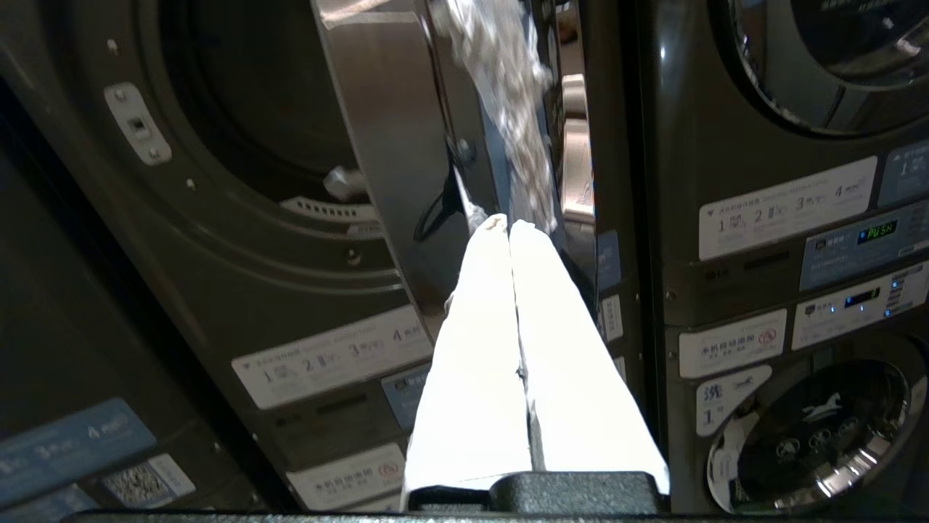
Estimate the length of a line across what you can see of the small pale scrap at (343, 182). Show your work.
Real size ≈ 4.4 cm
Edge pixels: (338, 165), (349, 198)
Size in the image = √((349 - 338)² + (198 - 165)²) = 35 px
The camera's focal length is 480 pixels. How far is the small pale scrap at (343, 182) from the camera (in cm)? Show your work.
Depth = focal length × real size / size in the image = 480 × 4.4 / 35 = 60.3 cm
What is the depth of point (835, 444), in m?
1.084
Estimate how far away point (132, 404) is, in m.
0.652
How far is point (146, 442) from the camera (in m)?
0.684
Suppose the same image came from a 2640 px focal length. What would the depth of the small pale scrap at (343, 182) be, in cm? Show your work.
Depth = focal length × real size / size in the image = 2640 × 4.4 / 35 = 331.9 cm
